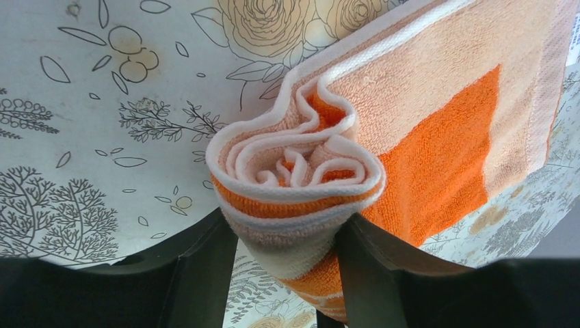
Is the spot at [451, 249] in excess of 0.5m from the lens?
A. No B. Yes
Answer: A
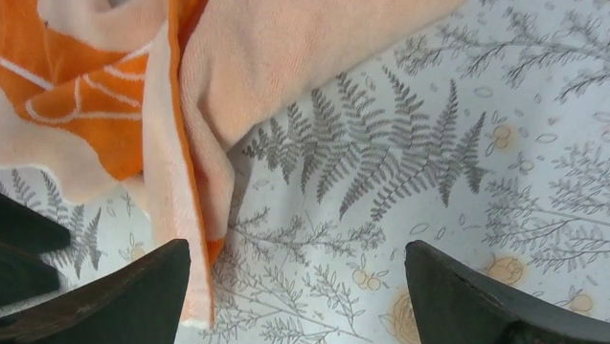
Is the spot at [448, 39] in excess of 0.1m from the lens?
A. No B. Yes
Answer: B
